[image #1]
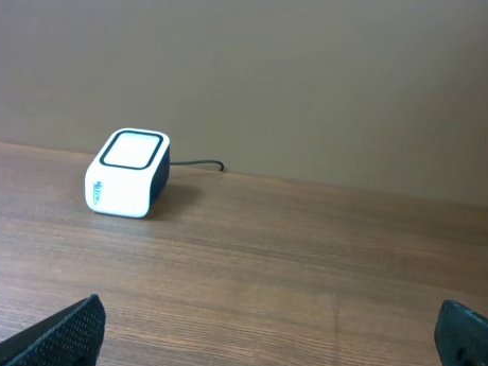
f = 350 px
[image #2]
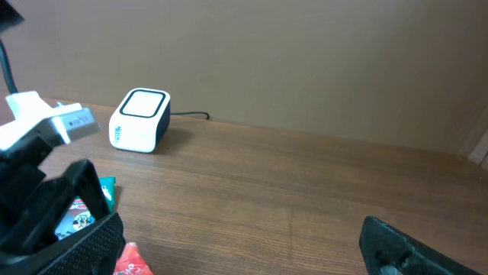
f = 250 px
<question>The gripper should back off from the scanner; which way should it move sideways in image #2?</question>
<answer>Right.</answer>
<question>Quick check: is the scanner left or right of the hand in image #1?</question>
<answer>Left.</answer>
